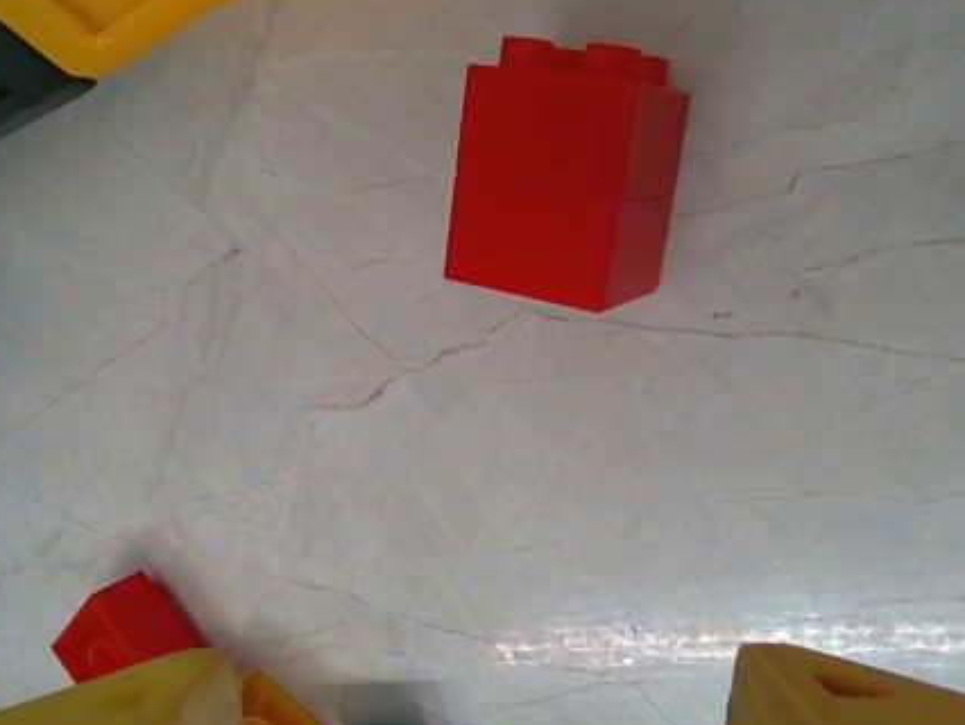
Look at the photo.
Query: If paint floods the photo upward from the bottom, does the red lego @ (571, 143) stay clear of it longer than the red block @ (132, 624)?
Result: Yes
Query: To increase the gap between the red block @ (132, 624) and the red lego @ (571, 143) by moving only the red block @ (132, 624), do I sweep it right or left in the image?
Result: Left
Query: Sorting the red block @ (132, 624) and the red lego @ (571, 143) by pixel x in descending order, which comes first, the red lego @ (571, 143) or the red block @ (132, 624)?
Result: The red lego
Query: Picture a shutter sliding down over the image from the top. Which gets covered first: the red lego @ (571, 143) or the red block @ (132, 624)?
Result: The red lego
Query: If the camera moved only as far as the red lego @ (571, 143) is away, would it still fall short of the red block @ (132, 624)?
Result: Yes
